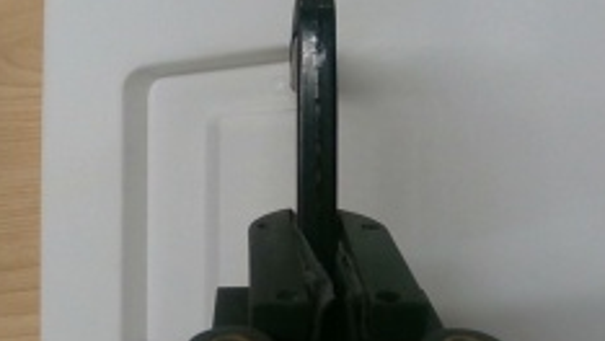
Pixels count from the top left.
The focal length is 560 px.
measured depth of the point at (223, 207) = 20 cm
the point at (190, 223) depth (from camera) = 20 cm
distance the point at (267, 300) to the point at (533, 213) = 12 cm
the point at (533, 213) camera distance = 17 cm
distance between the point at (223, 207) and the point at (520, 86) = 10 cm
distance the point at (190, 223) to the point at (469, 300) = 10 cm
